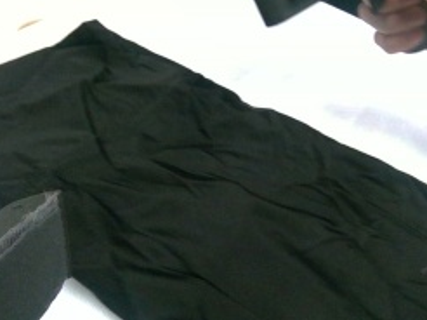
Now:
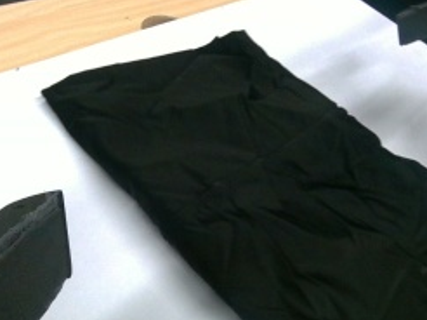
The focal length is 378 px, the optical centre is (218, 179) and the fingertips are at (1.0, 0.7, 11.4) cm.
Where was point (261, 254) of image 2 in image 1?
[89, 220]
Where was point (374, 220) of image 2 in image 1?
[224, 170]
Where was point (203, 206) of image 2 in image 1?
[31, 186]
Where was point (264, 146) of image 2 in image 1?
[112, 123]
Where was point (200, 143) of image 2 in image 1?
[45, 132]
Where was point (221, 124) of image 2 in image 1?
[65, 111]
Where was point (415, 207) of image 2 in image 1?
[268, 152]
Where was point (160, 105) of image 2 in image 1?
[11, 104]
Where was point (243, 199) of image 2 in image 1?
[74, 174]
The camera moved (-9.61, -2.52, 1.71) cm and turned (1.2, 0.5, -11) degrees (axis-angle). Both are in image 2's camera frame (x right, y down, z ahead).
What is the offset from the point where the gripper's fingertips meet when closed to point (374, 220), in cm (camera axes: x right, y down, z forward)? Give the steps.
Same point in image 1: (224, 170)
Lens distortion: small
Corrected for the turn = (224, 170) rotated by (-1.2, -0.5, 11) degrees = (222, 179)
Shift in x = 222 - 374 = -152 px
Pixels from centre = 222 - 218 = 4 px
Depth = (focal length * move right - pixels from centre * move ahead) / shift = (378 * (-9.61) - 4 * 1.71) / (-152) = (-3632.58 - 6.84) / (-152) = -3639.42 / (-152) = 23.9 cm
Right of the camera = (x - centre x) * depth / focal length = (374 - 218) * 23.9 / 378 = 9.9 cm
Down from the camera = (y - centre y) * depth / focal length = (220 - 179) * 23.9 / 378 = 2.6 cm
From the fingertips = (right, down, depth) - fingertips = (9.9, 2.6, 23.9) - (1.0, 0.7, 11.4) = (8.9, 1.9, 12.5) cm
If I closed now, would that point be between the fingertips? no
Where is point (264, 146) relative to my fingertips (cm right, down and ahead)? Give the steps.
Same point in image 1: (112, 123)
Lens distortion: small
Corrected for the turn = (112, 123) rotated by (-1.2, -0.5, 11) degrees = (121, 111)
Shift in x = 121 - 264 = -143 px
Pixels from centre = 121 - 218 = -97 px
Depth = (focal length * move right - pixels from centre * move ahead) / shift = (378 * (-9.61) - (-97) * 1.71) / (-143) = (-3632.58 - (-165.87)) / (-143) = -3466.71 / (-143) = 24.2 cm
Right of the camera = (x - centre x) * depth / focal length = (264 - 218) * 24.2 / 378 = 2.9 cm
Down from the camera = (y - centre y) * depth / focal length = (146 - 179) * 24.2 / 378 = -2.1 cm
From the fingertips = (right, down, depth) - fingertips = (2.9, -2.1, 24.2) - (1.0, 0.7, 11.4) = (1.9, -2.8, 12.8) cm
If I closed now, would that point be between the fingertips? no
